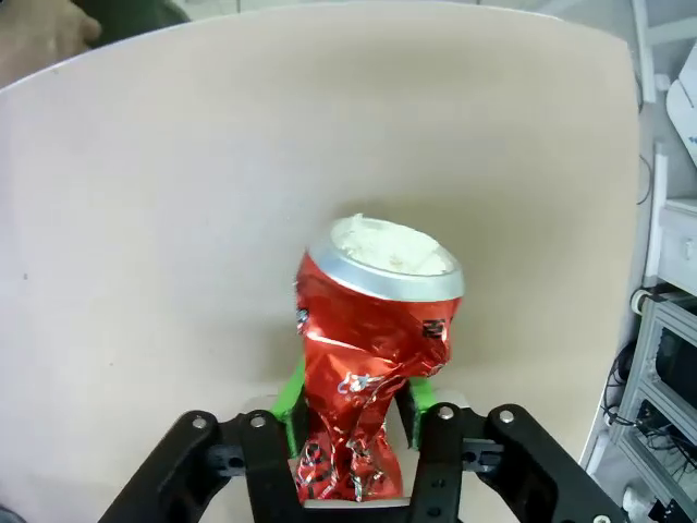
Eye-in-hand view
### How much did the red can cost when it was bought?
The photo can't tell us that.

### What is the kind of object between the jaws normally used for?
It is normally used to hold a drink.

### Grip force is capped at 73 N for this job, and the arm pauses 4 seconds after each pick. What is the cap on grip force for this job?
73 N

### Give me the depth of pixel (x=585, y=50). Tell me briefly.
Depth: 5.1in.

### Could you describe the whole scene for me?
A black gripper with green-lined fingers is around a crumpled, shiny red can over a pale, round-edged tabletop. Part of a person's hand shows at the top left. On the right, beyond the table, there are white and metal frames with dark cables.

